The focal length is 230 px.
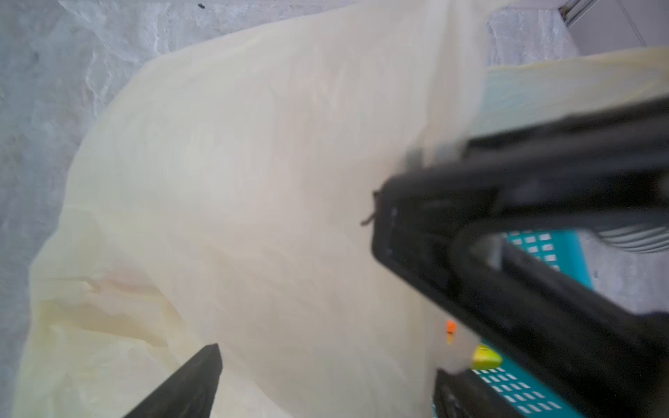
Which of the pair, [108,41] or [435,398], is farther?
[108,41]

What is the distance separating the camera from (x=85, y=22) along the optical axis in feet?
1.029

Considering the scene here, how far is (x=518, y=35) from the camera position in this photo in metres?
0.437

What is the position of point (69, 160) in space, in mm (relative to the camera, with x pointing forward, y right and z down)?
(270, -298, -65)

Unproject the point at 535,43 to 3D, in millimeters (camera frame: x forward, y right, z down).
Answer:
(436, 391, -308)

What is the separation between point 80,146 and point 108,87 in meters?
0.080

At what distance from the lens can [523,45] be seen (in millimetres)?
430

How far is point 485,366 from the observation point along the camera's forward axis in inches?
10.69

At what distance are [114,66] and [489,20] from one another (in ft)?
2.012

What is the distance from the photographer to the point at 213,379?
8.8 centimetres

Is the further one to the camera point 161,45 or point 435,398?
point 161,45

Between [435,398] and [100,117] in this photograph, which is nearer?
[435,398]

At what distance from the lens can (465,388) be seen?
0.239 ft

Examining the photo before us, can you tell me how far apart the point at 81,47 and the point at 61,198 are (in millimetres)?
196

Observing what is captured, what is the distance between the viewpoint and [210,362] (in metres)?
0.086

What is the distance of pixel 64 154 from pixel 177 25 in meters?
0.217

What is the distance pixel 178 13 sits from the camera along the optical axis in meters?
0.337

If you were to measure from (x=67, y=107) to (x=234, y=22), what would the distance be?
239 millimetres

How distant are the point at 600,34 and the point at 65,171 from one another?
92.1 cm

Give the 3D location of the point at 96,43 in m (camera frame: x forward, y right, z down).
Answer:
(0.309, -0.305, -0.219)

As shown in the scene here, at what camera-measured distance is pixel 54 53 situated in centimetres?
29.8
